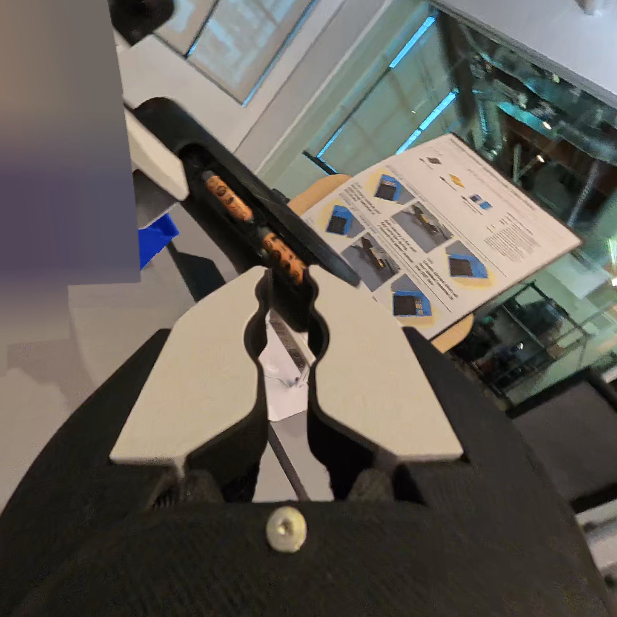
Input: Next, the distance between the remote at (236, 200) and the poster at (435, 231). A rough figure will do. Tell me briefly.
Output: approx 416 mm
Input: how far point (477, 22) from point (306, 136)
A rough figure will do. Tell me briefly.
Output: 1672 mm
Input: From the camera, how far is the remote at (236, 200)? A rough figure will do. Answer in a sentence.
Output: The depth is 181 mm.
